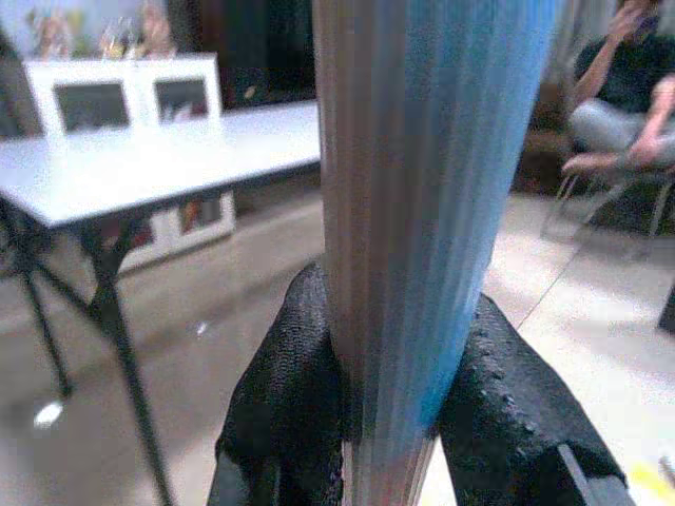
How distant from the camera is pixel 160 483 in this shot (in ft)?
2.566

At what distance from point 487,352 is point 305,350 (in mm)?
29

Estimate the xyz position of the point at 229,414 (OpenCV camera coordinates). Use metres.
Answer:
(-0.017, 0.024, 0.064)

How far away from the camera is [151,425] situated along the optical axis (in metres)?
0.747

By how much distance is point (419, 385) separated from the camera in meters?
0.062

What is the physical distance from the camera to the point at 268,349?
70 mm

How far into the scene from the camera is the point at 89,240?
0.590m

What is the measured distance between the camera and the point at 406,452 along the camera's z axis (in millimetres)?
70

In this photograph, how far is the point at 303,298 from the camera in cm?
7.7

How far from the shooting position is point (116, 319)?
64.9 cm

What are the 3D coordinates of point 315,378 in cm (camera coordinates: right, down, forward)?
(-0.4, 1.8, 6.3)

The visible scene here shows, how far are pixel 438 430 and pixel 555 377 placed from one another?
0.83 inches

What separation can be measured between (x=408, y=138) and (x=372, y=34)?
13 mm

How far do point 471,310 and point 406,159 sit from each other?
0.89 inches

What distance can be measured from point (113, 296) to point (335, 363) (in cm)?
66.0

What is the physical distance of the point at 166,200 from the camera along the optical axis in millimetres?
650

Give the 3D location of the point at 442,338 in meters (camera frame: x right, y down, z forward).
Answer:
(0.014, 0.011, 0.058)
